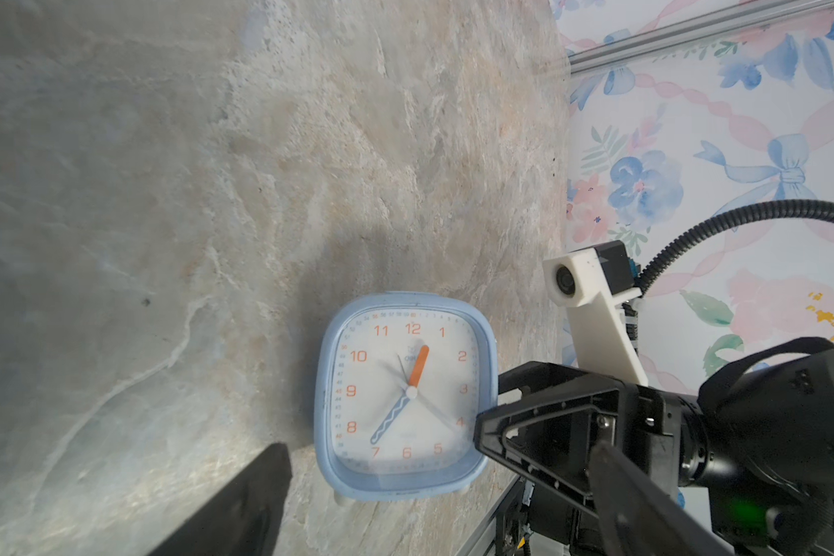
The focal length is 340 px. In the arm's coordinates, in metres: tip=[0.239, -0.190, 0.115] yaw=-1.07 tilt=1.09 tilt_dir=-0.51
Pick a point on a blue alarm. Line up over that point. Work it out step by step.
Blue alarm: pixel (406, 364)
Where the gripper would land: (241, 389)
Offset right in the image ≈ 0.054 m
Offset up in the image ≈ 0.005 m
Image right, in the arm's axes = (cos(yaw), sin(yaw)) = (cos(-1.07), sin(-1.07)) = (0.480, -0.877)
Image up, in the arm's axes = (-sin(yaw), cos(yaw)) = (0.877, 0.480)
Move = offset right × image right + offset up × image up = 0.054 × (0.480, -0.877) + 0.005 × (0.877, 0.480) = (0.030, -0.045) m
New position = tip + move = (0.239, -0.190) + (0.030, -0.045) = (0.269, -0.235) m
Length of the move = √(0.030² + (-0.045)²) = 0.054 m
Lined up to begin with (within 0.02 m)? 0.054 ≥ 0.02, so no
